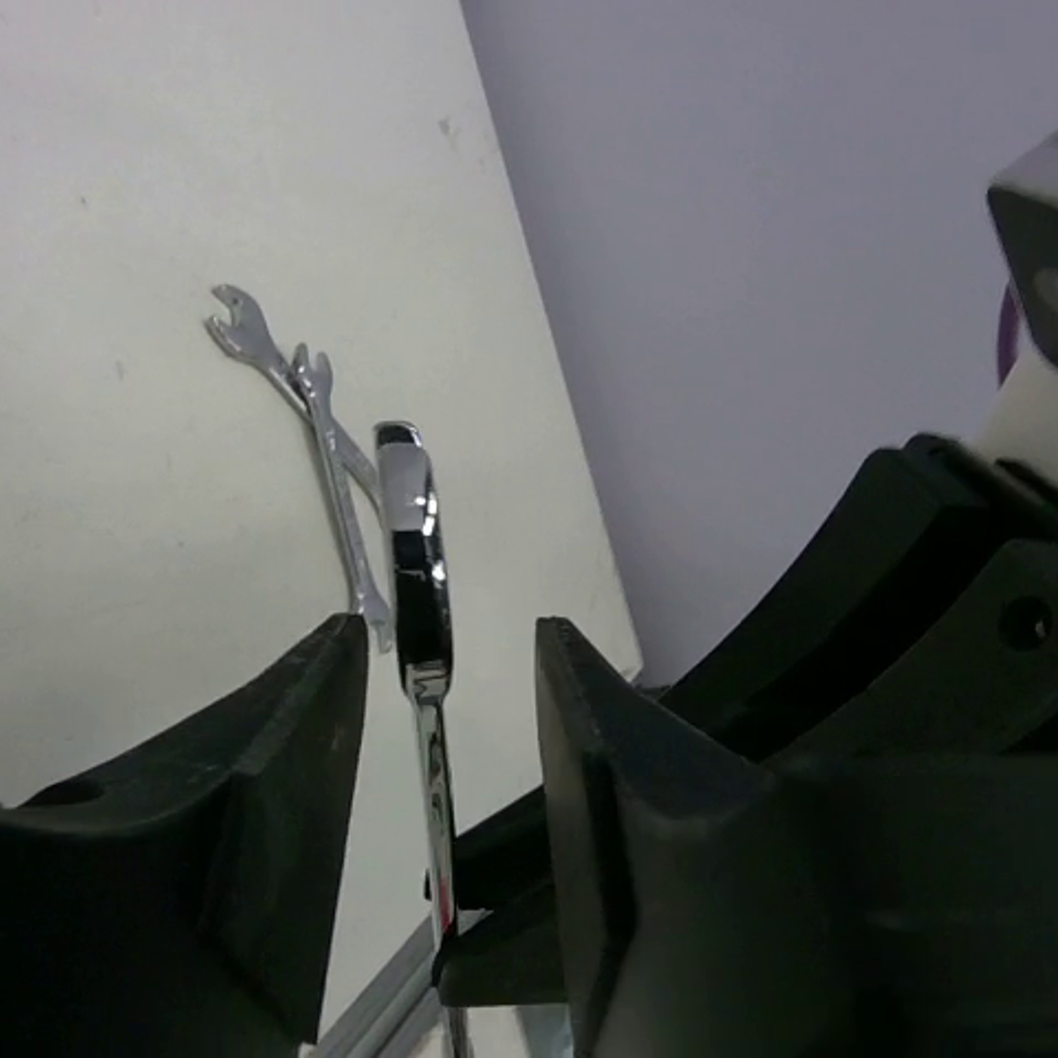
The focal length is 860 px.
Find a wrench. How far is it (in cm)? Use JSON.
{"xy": [311, 373], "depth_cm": 41.1}
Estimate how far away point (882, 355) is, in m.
0.67
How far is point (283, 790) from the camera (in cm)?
9.1
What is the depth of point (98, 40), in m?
0.34
